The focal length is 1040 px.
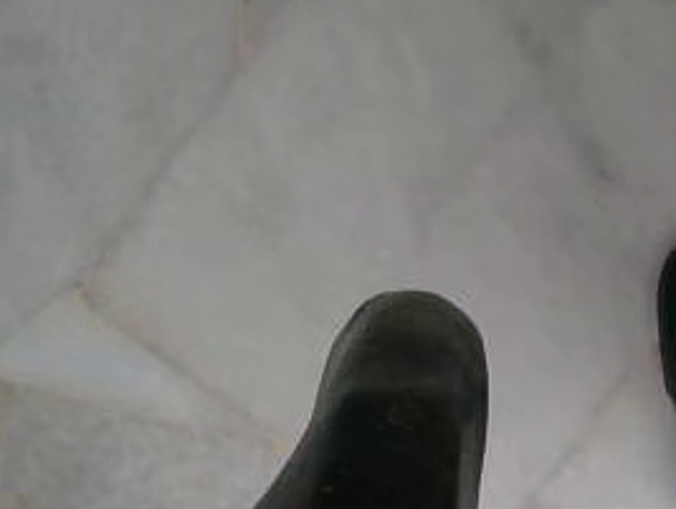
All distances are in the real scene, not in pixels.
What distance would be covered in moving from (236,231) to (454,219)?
14.0cm

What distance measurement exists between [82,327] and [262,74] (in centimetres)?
20.2

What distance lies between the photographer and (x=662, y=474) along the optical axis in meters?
0.618

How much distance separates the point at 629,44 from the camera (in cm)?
62.6

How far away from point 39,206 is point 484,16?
313 mm

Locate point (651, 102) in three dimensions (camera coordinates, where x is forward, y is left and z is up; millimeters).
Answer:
(618, -192, 94)

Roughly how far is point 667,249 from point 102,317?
0.365 metres

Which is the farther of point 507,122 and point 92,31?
point 92,31

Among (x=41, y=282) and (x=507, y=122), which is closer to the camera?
(x=507, y=122)

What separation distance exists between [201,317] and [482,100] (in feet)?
0.746

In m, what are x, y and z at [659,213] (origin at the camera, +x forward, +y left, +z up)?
(0.616, -0.197, 0.026)

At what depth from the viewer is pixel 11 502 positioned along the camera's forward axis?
2.369ft

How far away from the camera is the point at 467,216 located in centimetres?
64.4

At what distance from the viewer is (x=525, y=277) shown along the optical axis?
0.636 meters

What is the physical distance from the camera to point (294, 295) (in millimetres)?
672

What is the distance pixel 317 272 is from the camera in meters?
0.668

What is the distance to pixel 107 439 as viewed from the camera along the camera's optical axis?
0.705m

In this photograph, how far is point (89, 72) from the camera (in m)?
0.705

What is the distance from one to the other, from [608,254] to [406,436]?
0.574 meters

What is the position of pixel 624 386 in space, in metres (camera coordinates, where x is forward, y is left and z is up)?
(0.622, -0.177, -0.082)
